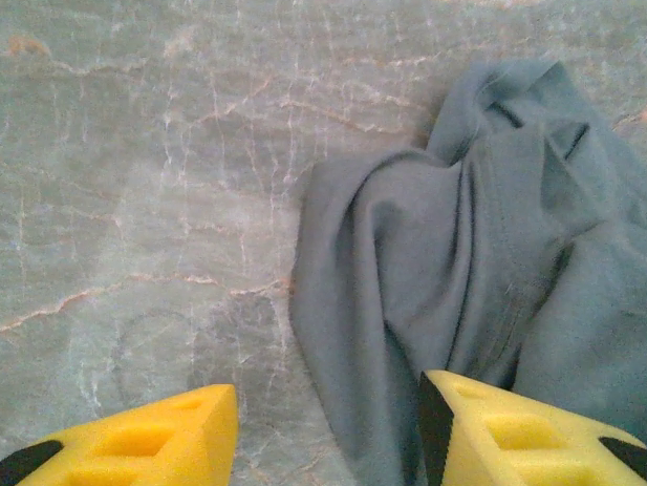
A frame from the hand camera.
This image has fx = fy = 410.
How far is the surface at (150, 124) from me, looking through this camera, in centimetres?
21.2 cm
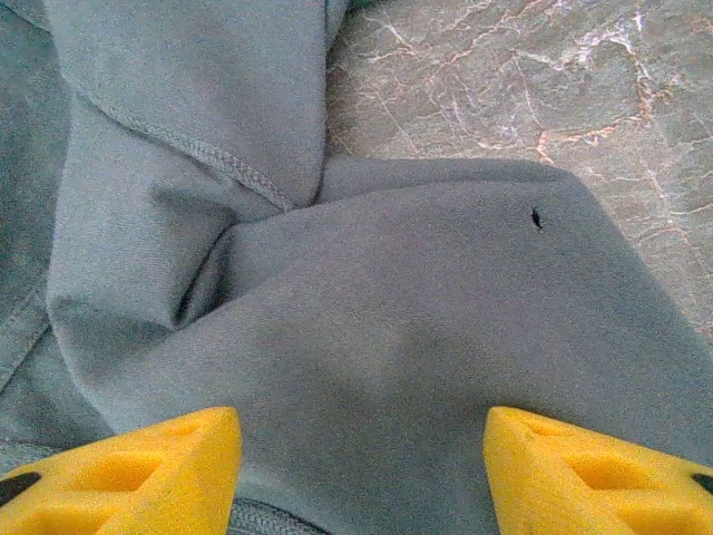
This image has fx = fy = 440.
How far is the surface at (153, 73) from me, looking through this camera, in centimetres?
12.8 cm
